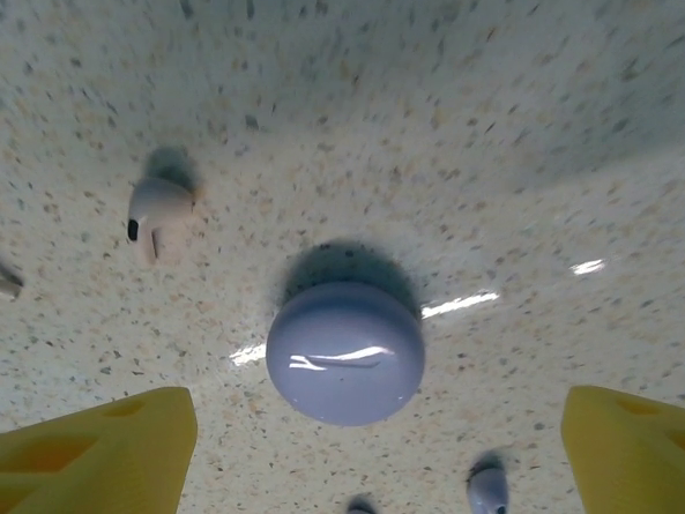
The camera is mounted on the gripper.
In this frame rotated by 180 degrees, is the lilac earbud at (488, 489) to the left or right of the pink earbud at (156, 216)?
left
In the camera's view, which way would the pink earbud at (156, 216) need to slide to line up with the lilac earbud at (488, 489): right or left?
right
